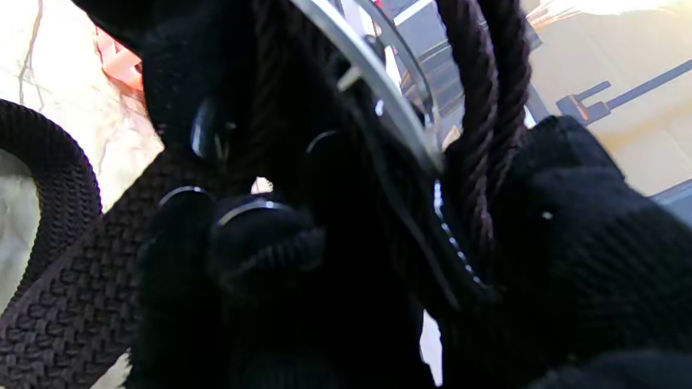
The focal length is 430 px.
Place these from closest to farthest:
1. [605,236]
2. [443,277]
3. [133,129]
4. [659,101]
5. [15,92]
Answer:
[605,236], [443,277], [15,92], [133,129], [659,101]

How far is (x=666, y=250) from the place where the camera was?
0.064 m

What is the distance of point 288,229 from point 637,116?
44.8 cm

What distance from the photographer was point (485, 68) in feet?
0.279

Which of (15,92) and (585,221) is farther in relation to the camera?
(15,92)

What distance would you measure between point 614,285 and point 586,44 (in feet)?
1.683

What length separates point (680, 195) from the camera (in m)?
0.351

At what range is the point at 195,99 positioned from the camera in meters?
0.089

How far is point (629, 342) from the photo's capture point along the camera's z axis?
63 millimetres

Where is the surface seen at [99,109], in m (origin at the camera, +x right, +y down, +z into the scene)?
(-0.167, -0.058, 0.307)

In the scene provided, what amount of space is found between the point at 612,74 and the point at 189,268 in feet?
1.626

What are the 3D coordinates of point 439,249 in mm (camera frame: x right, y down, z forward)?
(20, 11, 89)

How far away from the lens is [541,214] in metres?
0.079

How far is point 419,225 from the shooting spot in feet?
0.297

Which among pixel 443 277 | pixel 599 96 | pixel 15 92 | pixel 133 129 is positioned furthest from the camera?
pixel 599 96

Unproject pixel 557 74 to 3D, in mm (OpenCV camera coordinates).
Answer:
(244, -138, 486)

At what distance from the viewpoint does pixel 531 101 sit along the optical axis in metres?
0.492

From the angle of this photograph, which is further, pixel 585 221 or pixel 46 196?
pixel 46 196

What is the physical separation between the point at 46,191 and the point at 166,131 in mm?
183

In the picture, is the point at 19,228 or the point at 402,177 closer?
the point at 402,177

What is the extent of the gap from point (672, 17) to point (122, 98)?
1.758 feet

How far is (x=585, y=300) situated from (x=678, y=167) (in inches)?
15.40

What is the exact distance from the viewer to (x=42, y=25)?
29.2 cm
